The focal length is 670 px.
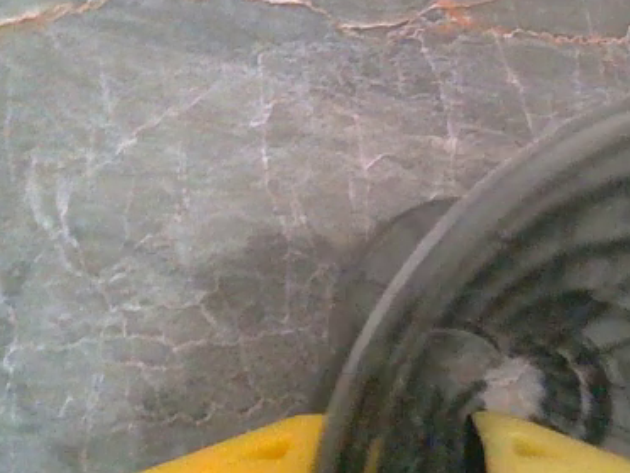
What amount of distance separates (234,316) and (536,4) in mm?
105

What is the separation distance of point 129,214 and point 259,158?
3.0 cm

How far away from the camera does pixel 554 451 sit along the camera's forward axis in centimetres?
7.7

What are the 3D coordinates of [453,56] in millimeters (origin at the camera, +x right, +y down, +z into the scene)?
(33, -43, 156)

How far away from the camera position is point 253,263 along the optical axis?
5.90 inches

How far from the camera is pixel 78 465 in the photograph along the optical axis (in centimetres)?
14.5

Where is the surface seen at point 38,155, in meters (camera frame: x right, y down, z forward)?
(-0.059, -0.018, 0.149)

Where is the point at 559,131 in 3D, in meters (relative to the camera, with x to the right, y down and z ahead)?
(0.060, -0.026, 0.156)

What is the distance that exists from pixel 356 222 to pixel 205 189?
0.03 m

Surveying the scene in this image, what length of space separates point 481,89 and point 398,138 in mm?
24

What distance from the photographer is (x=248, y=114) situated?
0.15 metres

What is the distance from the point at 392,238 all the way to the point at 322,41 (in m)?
0.05

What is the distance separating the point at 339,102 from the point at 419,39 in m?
0.03

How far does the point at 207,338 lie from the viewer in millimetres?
148

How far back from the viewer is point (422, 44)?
0.512ft

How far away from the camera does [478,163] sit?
15.5cm

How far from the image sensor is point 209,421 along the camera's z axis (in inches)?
5.79

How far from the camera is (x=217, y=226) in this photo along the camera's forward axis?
0.492 feet
